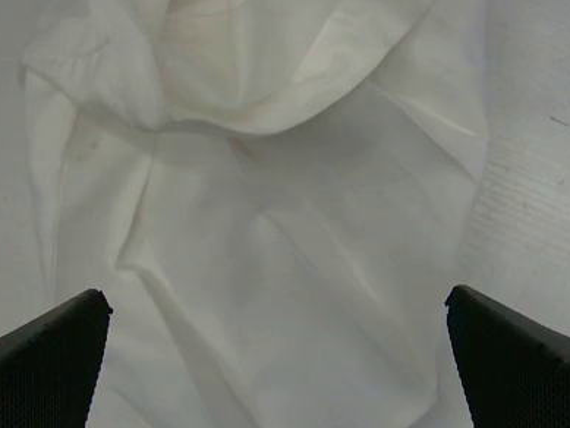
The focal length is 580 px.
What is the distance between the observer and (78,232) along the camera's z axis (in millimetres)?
277

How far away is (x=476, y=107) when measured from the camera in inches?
9.96

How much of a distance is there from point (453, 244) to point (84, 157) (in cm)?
17.6

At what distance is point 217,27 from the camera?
251 millimetres

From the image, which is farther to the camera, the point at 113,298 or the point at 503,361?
the point at 113,298

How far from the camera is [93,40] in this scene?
0.766 ft

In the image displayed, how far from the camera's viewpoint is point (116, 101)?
0.721 ft

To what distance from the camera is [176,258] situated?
289mm

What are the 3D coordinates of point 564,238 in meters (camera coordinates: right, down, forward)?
(0.134, 0.012, 0.274)

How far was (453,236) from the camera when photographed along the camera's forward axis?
0.852 ft

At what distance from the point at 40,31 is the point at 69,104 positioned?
0.128 ft

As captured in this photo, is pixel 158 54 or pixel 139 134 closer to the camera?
pixel 158 54

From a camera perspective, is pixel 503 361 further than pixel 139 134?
No

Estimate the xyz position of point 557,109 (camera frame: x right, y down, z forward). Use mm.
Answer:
(132, -51, 278)

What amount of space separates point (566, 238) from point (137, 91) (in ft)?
0.678

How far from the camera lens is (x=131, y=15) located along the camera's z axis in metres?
0.198

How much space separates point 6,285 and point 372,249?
213 millimetres

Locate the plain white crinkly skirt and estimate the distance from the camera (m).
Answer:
(271, 179), 0.300 m
